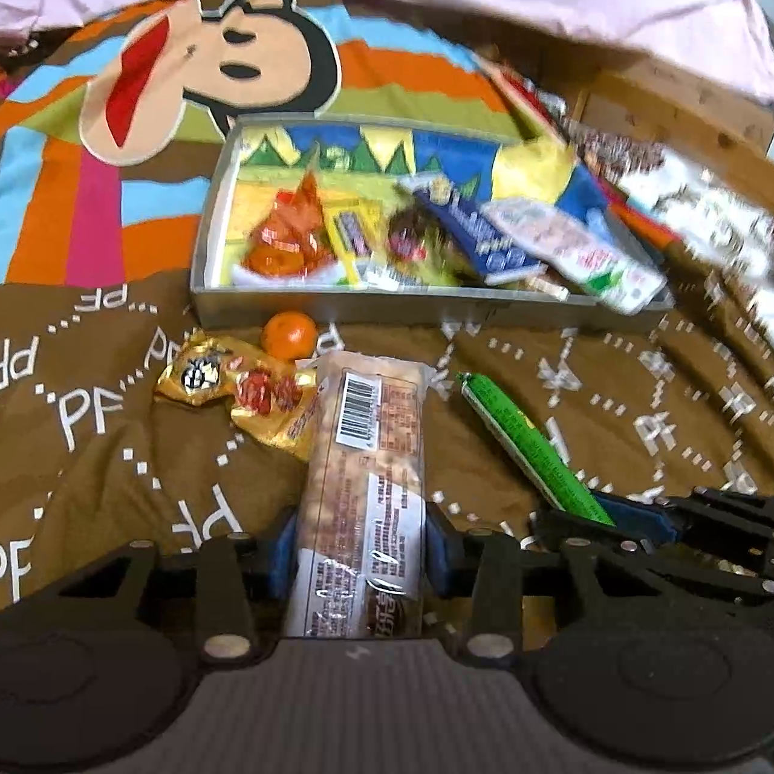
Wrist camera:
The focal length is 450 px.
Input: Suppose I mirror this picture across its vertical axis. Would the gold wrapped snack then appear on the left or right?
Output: right
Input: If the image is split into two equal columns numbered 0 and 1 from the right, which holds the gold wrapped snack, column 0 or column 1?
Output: column 1
